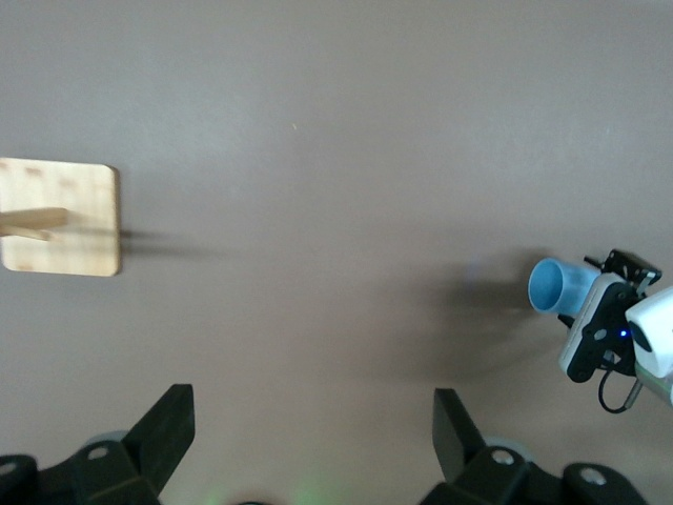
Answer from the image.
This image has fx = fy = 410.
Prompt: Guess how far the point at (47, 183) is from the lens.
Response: 569 millimetres

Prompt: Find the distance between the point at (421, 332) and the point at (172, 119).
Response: 485 millimetres

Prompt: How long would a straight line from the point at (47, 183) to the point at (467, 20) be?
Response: 629 millimetres

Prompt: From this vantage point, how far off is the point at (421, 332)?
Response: 644 millimetres

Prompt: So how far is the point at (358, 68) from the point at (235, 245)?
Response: 308 millimetres

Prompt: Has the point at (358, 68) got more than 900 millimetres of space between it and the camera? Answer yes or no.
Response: No

